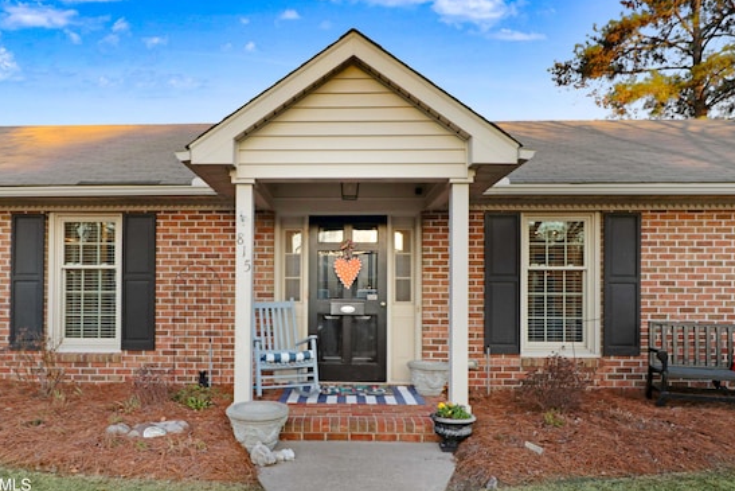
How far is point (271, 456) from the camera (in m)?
4.227
